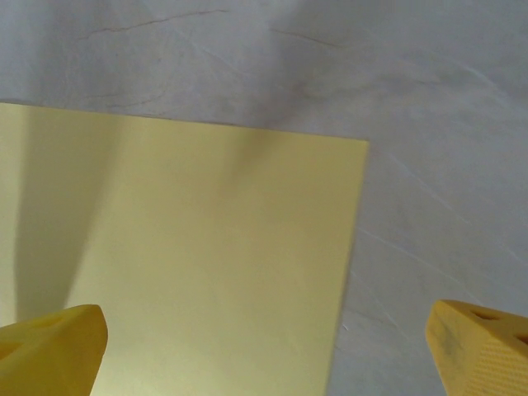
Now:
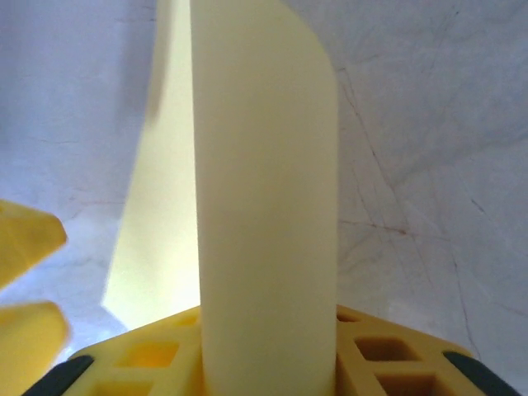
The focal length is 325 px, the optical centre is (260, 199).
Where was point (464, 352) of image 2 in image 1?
on the gripper
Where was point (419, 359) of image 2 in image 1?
on the gripper
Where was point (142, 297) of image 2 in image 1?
hidden
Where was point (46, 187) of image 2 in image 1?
out of view
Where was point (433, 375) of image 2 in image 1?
on the gripper
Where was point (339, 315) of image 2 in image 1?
on the gripper
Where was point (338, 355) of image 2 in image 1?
on the gripper
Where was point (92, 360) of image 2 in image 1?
on the gripper
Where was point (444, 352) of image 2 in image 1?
on the gripper
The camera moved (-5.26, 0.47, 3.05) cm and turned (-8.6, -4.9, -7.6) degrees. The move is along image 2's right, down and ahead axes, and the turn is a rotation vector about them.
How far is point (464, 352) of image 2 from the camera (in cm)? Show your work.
Same point in image 1: it moves with the camera, so can't triangulate
Depth ≈ 6.3 cm
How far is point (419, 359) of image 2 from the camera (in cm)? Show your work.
Same point in image 1: it moves with the camera, so can't triangulate
Depth ≈ 6.1 cm
